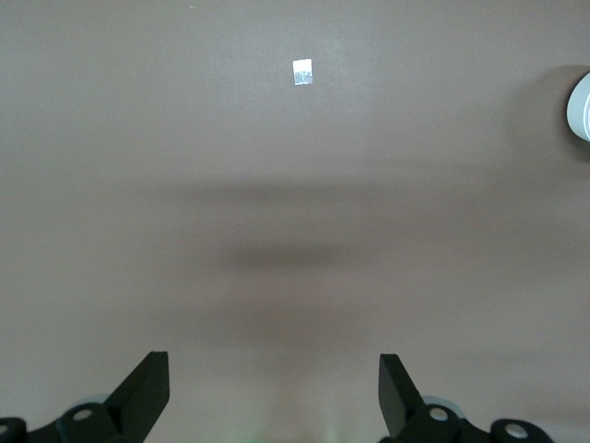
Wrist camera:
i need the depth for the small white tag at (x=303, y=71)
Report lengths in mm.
~472 mm.

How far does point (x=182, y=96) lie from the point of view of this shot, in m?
~0.481 m.

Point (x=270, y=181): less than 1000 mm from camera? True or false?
True.

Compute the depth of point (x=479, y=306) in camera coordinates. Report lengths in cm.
~58.0 cm.

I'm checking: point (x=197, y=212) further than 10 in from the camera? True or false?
True.

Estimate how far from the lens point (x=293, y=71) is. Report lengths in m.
~0.472 m.

